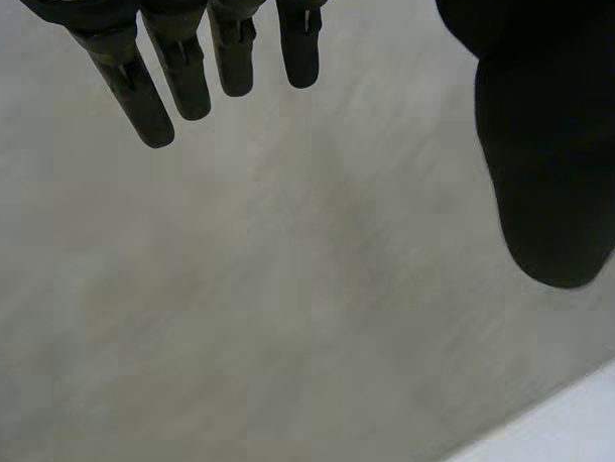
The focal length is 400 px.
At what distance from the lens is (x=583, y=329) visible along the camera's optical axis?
723 mm

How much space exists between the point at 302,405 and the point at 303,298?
161 millimetres

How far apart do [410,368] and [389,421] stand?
88mm

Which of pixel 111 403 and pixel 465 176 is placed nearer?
pixel 111 403

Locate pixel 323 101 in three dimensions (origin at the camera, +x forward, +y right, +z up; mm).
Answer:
(690, 27, 226)

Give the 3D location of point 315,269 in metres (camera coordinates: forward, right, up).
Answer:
(0.637, 0.012, -0.062)

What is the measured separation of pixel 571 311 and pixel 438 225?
1.006 ft

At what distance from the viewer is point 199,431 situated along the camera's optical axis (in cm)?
56.1

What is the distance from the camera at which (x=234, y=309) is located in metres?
0.60

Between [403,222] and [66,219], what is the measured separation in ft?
1.73

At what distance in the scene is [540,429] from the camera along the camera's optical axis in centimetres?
60.7

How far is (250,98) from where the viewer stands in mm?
662

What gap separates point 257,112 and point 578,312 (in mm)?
689

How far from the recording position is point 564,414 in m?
0.62

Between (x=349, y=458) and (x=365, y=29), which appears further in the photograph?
(x=365, y=29)

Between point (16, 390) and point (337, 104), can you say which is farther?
point (337, 104)

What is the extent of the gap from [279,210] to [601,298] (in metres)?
0.64

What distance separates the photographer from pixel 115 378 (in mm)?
551

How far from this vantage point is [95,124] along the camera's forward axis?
1.980 feet

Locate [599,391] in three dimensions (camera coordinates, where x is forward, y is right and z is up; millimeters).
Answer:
(643, 484, -267)

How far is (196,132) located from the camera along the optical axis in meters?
0.63
